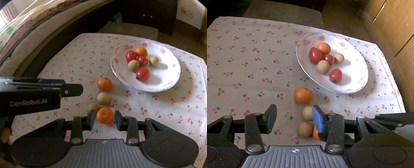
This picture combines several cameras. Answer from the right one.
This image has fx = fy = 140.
Q1. For this image, is the white flowered plate at (359, 70) less than 70 centimetres away from the camera? Yes or no?
A1. Yes.

Q2. Can you tell how far point (385, 101) is from the camera? A rough figure will do. Reply in plain English.
A2. The picture puts point (385, 101) at a depth of 34 centimetres.

Q3. Judging by depth only, is point (243, 102) nearer to the viewer than point (341, 1)? Yes or no?
A3. Yes.

Q4. What distance separates point (407, 119) from the white flowered plate at (359, 70)? A rough figure will do. Reply in plain English.
A4. The distance from point (407, 119) to the white flowered plate at (359, 70) is 20 centimetres.

Q5. Checking: how far is point (311, 102) from my camera right now? A rough figure will do. Reply in plain English.
A5. From the viewpoint of this photo, point (311, 102) is 27 centimetres away.

Q6. How far is point (407, 119) from where the picture was taken? A rough figure will do. Reply in plain English.
A6. The estimated depth of point (407, 119) from the camera is 15 centimetres.

Q7. Tell me if point (373, 9) is nearer to the camera than 200 centimetres. Yes or no?
A7. Yes.

Q8. At what distance from the camera does point (384, 154) appear? A rough figure will do. Reply in plain English.
A8. The camera's distance to point (384, 154) comes out to 5 centimetres.

